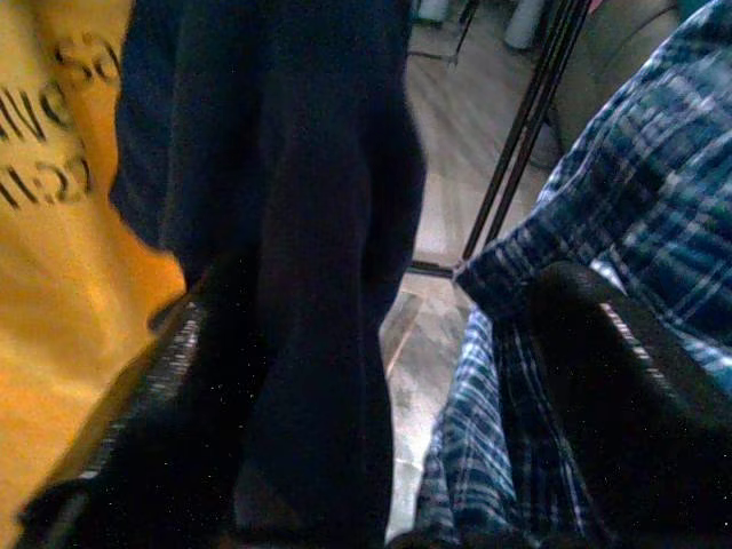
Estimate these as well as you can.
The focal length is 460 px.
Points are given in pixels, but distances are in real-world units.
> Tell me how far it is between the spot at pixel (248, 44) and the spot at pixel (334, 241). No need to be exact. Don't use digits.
Four centimetres
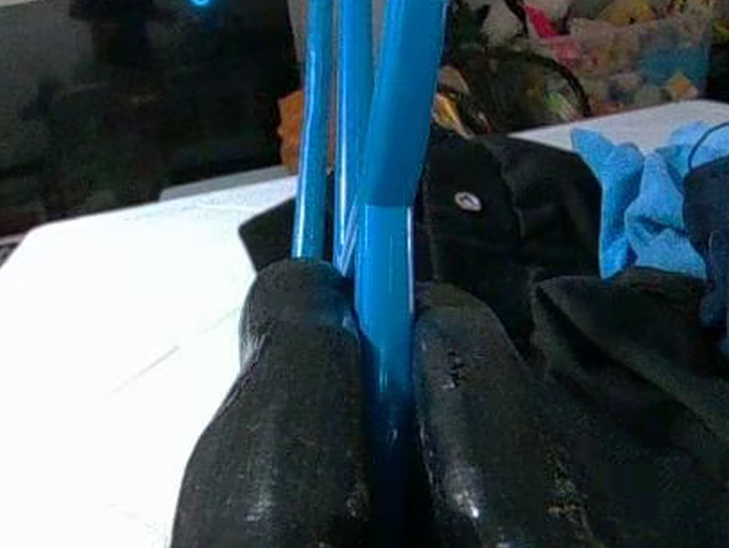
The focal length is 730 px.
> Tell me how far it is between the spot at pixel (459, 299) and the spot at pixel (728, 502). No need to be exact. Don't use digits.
Sixteen centimetres
